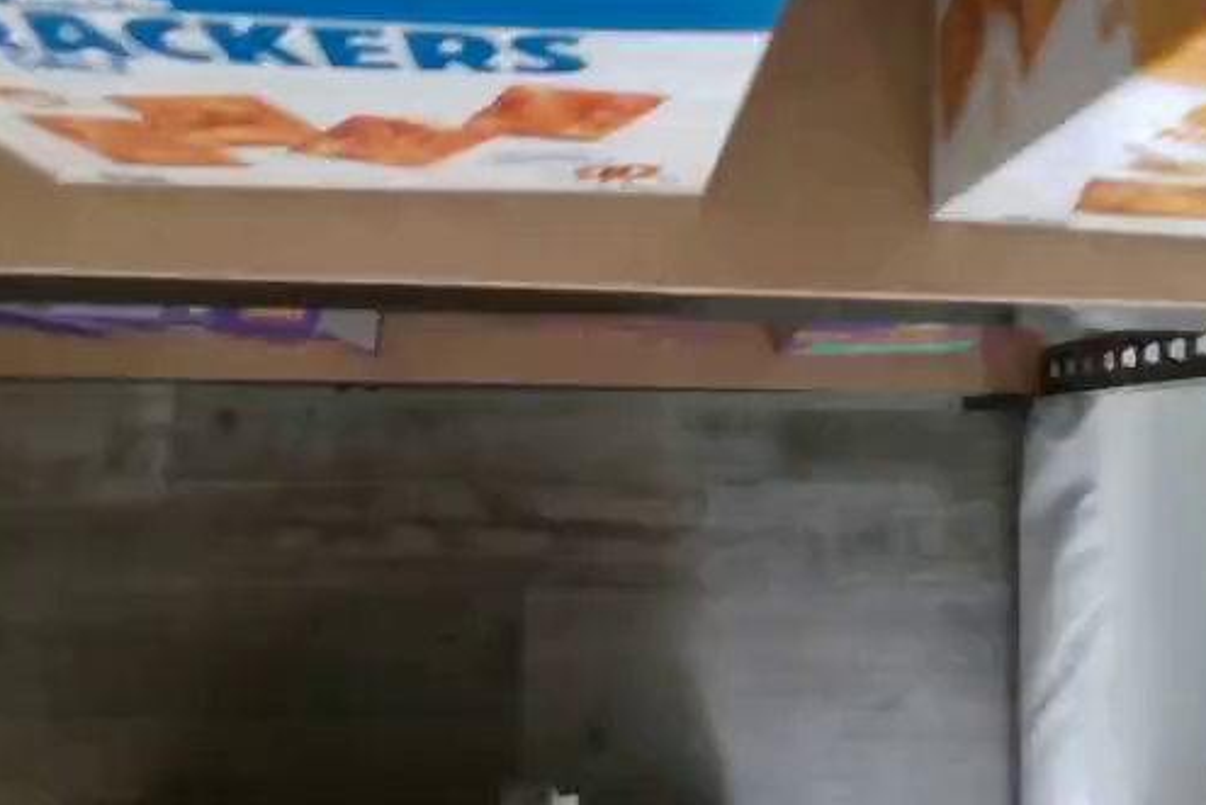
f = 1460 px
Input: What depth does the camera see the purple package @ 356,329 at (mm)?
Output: roughly 876mm
